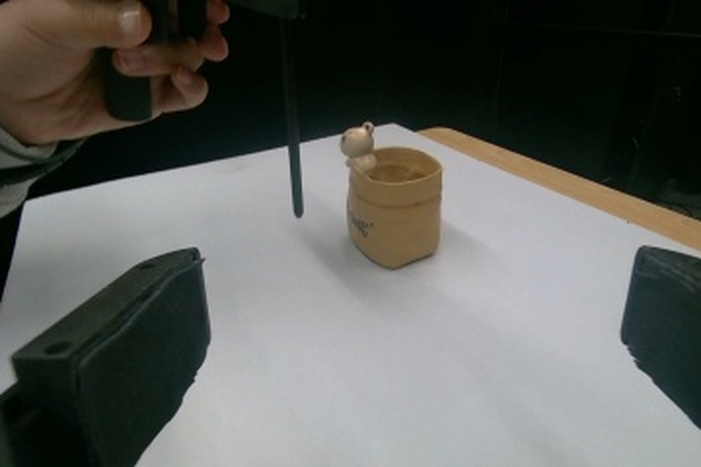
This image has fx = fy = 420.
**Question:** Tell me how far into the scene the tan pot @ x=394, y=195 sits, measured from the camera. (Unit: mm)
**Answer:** Approx. 308 mm.

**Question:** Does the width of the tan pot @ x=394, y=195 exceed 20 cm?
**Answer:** No.

